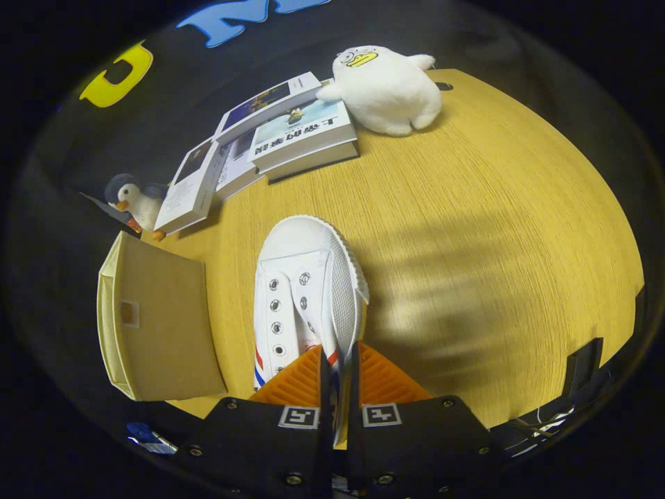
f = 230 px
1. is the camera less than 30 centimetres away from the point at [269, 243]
yep
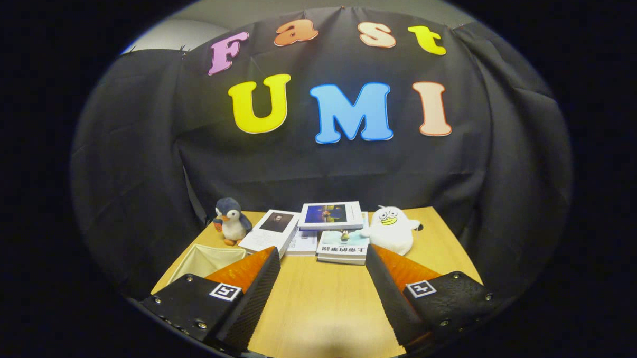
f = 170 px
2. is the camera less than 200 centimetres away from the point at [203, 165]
yep
